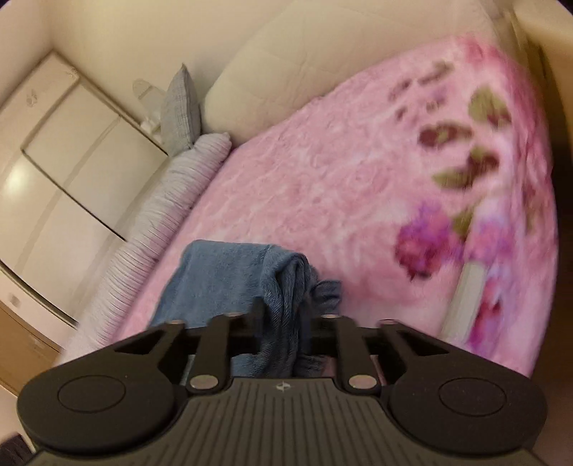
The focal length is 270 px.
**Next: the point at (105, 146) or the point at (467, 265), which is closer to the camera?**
The point at (467, 265).

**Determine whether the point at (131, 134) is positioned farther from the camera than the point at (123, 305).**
Yes.

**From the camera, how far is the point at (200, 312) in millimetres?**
Approx. 211 mm.

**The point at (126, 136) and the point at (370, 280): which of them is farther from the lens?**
The point at (126, 136).

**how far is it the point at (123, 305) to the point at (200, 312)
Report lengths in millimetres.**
Approx. 798 mm.

